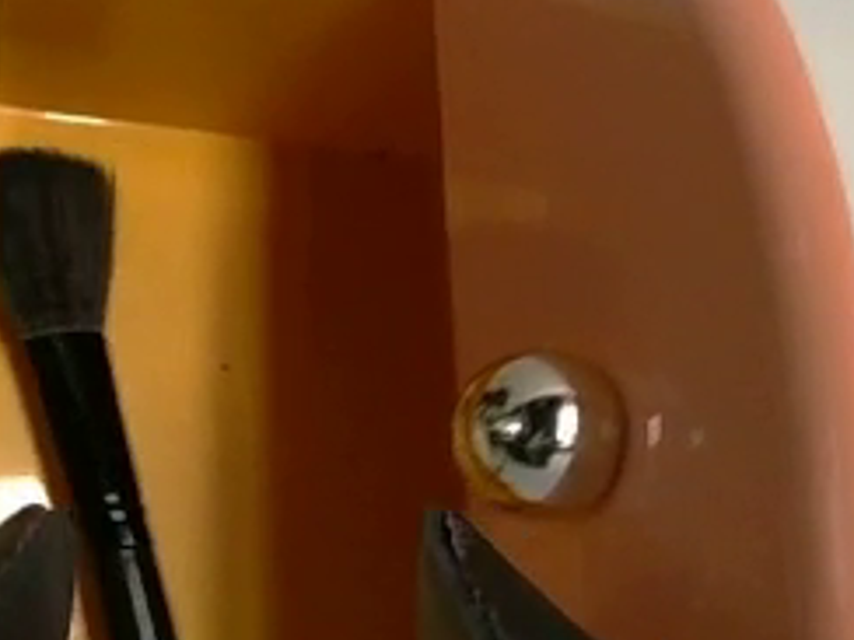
the metal knob near (544, 421) to the thin black brush near (54, 197) straight line (inches) ... 5.0
greater camera distance (the metal knob near (544, 421), the thin black brush near (54, 197)) ... thin black brush
the metal knob near (544, 421) est. width (inches) ... 0.9
